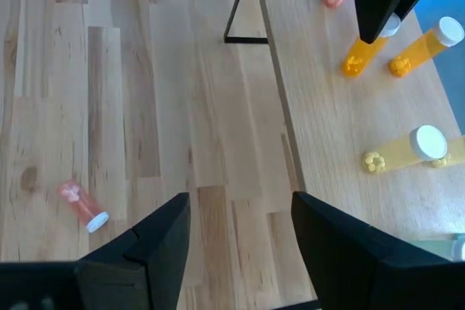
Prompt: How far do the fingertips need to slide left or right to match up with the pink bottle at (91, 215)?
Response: left: 16.2cm

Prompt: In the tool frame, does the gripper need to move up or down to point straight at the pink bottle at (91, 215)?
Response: down

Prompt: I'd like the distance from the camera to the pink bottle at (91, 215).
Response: 32.9cm

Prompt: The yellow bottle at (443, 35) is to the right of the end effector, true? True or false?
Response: true

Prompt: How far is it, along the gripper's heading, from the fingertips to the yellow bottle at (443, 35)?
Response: 17.4cm

